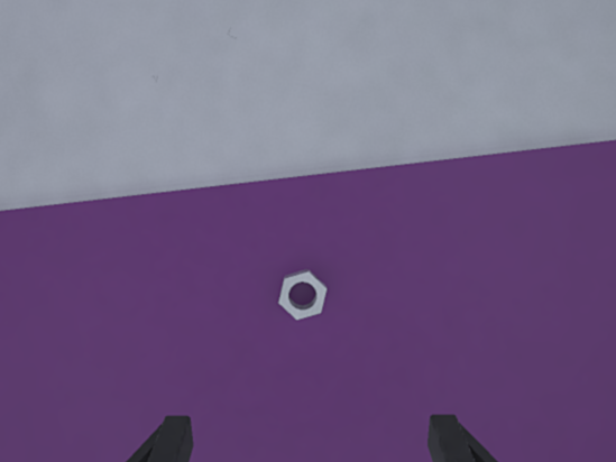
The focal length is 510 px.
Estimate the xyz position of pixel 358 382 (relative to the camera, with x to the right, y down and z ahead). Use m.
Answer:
(0.020, 0.060, 0.199)

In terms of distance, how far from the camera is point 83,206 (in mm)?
192

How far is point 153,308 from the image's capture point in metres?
0.195

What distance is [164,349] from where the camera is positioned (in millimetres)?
196

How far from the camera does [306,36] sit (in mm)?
193

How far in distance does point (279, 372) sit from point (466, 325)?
0.075 meters

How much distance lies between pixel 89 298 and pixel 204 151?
0.073m

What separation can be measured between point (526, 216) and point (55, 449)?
0.675 feet

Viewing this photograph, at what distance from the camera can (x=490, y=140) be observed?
0.646 feet

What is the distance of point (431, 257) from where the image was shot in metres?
0.197

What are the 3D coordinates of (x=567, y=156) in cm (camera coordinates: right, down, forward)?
(9.8, -2.8, 19.6)

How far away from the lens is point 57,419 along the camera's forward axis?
0.646 feet

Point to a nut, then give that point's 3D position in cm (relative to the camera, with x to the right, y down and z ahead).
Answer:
(302, 308), at (-0.2, 2.9, 19.0)

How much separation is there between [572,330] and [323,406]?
0.102 meters

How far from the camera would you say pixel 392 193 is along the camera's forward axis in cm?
19.5
